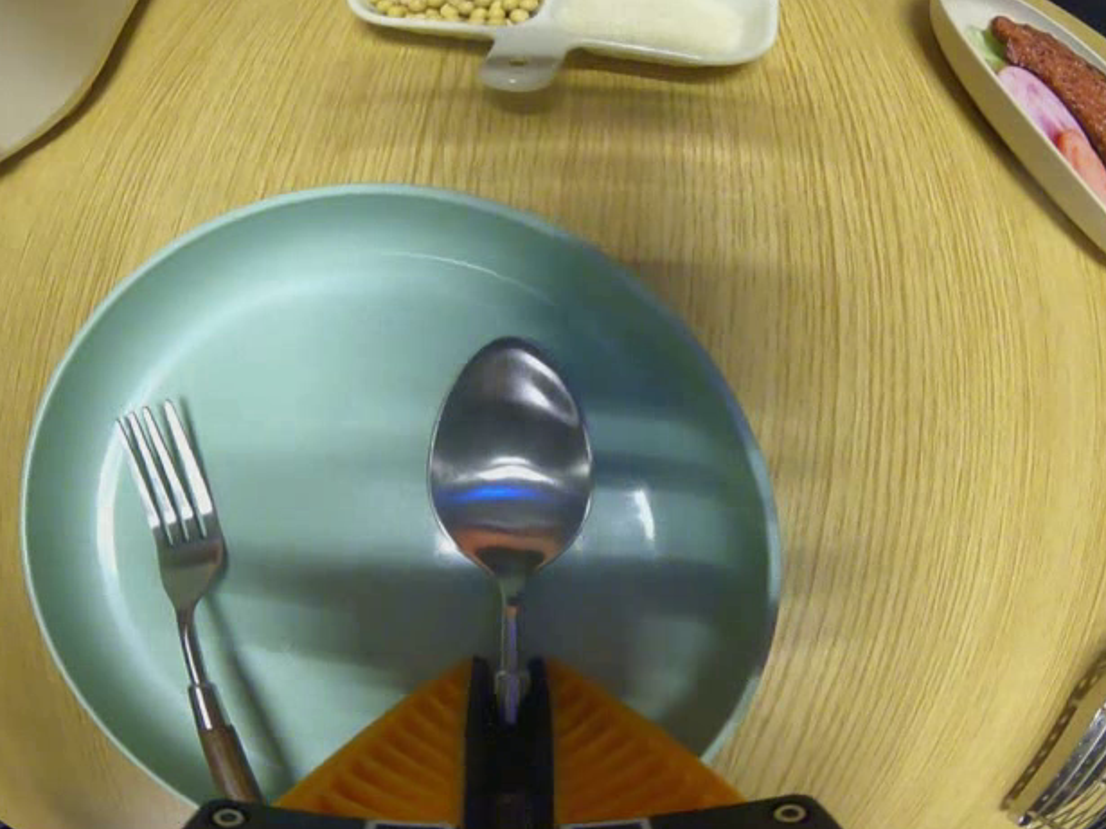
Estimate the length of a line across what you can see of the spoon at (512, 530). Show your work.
Actual size: about 3.3 cm
Edge pixels: (434, 505), (564, 548)
Size in pixels = sqrt((564 - 434)^2 + (548 - 505)^2) = 137 px
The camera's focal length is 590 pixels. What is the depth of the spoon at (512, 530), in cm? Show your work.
Distance from the camera = focal length * actual size / size in pixels = 590 * 3.3 / 137 = 14.2 cm
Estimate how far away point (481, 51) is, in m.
0.166
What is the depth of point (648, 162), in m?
0.160
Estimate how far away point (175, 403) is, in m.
0.153
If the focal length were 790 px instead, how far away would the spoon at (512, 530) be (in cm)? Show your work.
Distance from the camera = focal length * actual size / size in pixels = 790 * 3.3 / 137 = 19.0 cm
